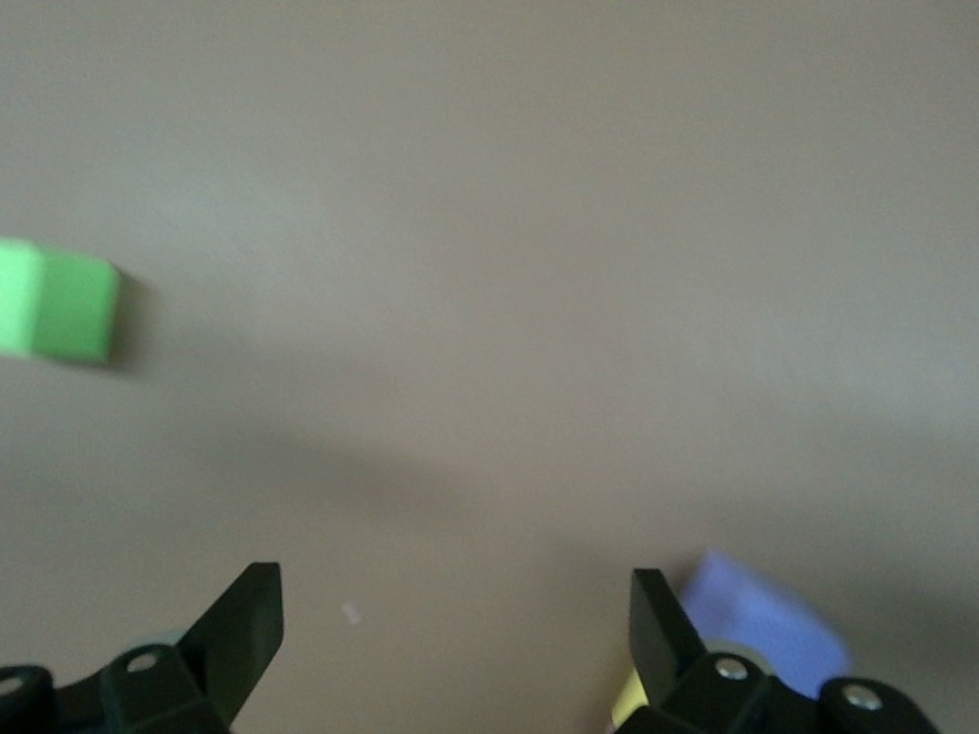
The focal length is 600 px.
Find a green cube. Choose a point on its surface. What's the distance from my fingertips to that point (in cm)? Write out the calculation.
Where the fingertips would meet: pixel (457, 597), depth ≈ 16.4 cm
Green cube: pixel (58, 297), depth ≈ 34.6 cm
Forward = object depth − fingertip depth = 34.6 − 16.4 = 18.2 cm
Right of the fingertips ≈ -24.6 cm
Down from the fingertips ≈ -10.7 cm
Distance = √(forward² + right² + down²) = √(18.2² + (-24.6)² + (-10.7)²) = 32.4 cm
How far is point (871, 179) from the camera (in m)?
0.35
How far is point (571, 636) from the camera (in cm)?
36.9
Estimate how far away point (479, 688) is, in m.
0.37
